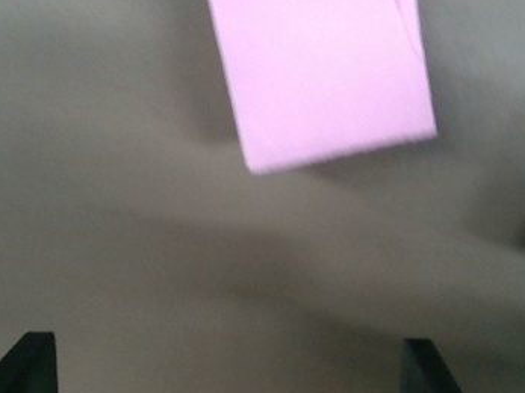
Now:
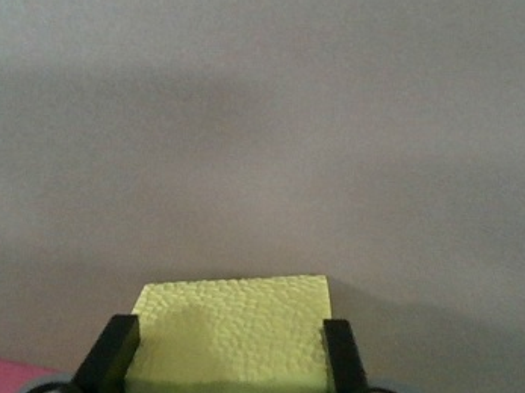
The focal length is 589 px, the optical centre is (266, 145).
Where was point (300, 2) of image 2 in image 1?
[521, 288]
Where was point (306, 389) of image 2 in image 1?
out of view
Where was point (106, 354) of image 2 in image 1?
on the gripper
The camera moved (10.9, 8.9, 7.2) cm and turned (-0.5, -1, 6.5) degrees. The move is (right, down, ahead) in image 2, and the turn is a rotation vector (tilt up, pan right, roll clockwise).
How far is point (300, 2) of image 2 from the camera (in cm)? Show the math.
Match in image 1: (521, 288)
Lens distortion: small
Corrected for the turn = (521, 288) rotated by (0.5, 1, -6.5) degrees = (547, 253)
Parallax in y = 253 - 2 = 251 px
Pixels from centre = 253 - 145 = 108 px
Depth = (focal length * move down - pixels from centre * move ahead) / parallax = (589 * 8.9 - 108 * 7.2) / 251 = (5242.1 - 777.6) / 251 = 4464.5 / 251 = 17.8 cm
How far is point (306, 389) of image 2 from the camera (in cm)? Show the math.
Match in image 1: out of view, so can't triangulate
Estimated depth: about 13.5 cm
